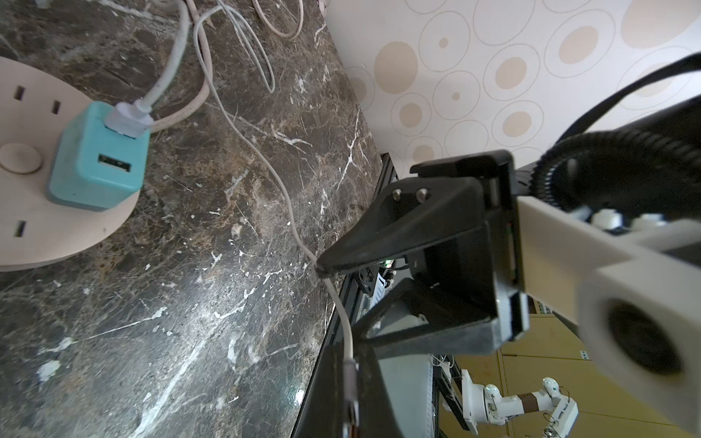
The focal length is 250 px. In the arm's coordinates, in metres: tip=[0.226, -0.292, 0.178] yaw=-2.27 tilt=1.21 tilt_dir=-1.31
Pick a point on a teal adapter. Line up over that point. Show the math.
Teal adapter: at (98, 168)
Going straight down, the gripper lands at: (154, 344)
Offset right in the image ≈ -0.073 m
Offset up in the image ≈ 0.074 m
Image right, in the arm's axes = (cos(yaw), sin(yaw)) = (cos(-2.27), sin(-2.27)) = (-0.644, -0.765)
Image up, in the arm's axes = (-sin(yaw), cos(yaw)) = (0.765, -0.644)
Move = offset right × image right + offset up × image up = -0.073 × (-0.644, -0.765) + 0.074 × (0.765, -0.644) = (0.104, 0.008) m
New position = tip + move = (0.226, -0.292) + (0.104, 0.008) = (0.330, -0.284) m
Distance to move = √(0.104² + 0.008²) = 0.104 m
Lined up already (within 0.02 m)? 0.104 ≥ 0.02, so no
